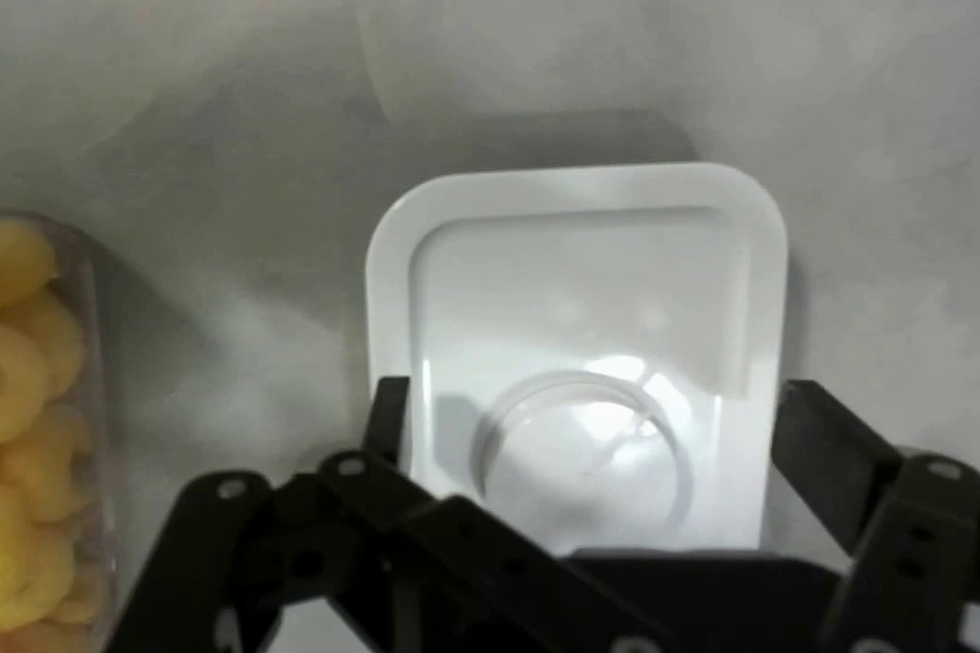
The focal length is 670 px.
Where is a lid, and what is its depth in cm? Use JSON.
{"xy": [576, 285], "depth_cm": 16.6}
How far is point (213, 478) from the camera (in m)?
0.105
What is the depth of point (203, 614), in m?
0.082
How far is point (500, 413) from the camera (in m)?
0.173
